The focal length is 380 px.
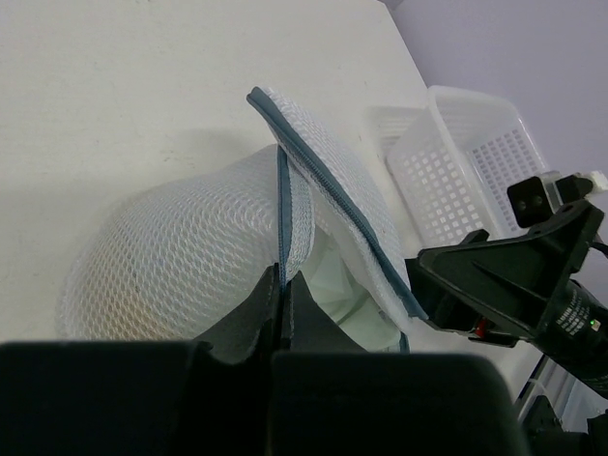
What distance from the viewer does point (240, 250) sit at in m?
0.160

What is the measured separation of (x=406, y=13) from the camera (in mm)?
766

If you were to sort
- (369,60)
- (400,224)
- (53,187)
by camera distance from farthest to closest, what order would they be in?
(369,60), (400,224), (53,187)

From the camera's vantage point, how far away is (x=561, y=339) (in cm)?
27.0

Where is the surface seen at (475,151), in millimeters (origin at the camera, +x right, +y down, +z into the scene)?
(311, -140, 688)

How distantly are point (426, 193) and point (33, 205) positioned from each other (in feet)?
1.292

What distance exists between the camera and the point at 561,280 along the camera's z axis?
23.1 cm

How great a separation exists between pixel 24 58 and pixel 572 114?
0.725 m

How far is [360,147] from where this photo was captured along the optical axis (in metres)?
0.488

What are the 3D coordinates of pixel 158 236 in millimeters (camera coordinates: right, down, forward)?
(-70, 4, 180)

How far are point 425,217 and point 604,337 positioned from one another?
0.233m

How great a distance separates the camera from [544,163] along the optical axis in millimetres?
640

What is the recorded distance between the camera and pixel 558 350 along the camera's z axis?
276mm

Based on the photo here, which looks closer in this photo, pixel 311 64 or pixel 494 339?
pixel 494 339

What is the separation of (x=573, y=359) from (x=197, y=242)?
0.931 ft

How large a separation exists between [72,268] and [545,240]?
295mm

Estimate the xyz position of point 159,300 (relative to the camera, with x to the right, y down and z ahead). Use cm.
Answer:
(-6.6, 3.3, 17.1)

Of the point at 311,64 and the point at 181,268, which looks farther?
the point at 311,64

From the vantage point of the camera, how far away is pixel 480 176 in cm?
69.0

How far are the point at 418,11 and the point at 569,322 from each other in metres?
0.694

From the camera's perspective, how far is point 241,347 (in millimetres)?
73

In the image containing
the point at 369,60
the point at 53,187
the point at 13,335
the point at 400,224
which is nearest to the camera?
the point at 13,335
